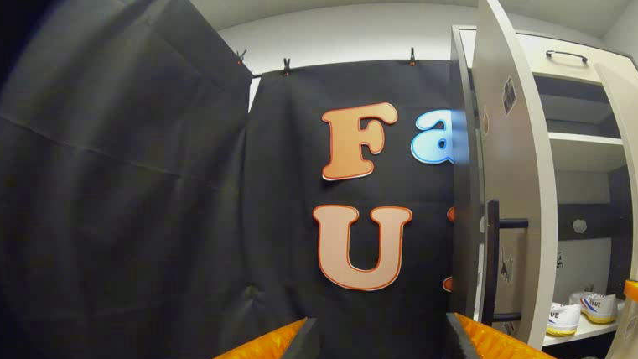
Measure the straight-line distance from the surface at (203,313) to the shoe cabinet at (579,153). Use centimetres. Tell me briefly. Answer: They're about 110.8cm apart.
Estimate the true distance between the surface at (516,23) and the surface at (377,106). Use centimetres. Tell me briefly. Answer: Approximately 185.6cm.
Check: the shoe cabinet at (579,153) nearer than 20cm to camera? True or false? Answer: False
please estimate depth for the surface at (377,106)
Use centimetres. Tell me briefly. Answer: Estimated at 93.8cm.
Measure how far the surface at (567,202) and the surface at (469,351) are from each other. Use centimetres. Tell me briefly. Answer: approx 75.1cm
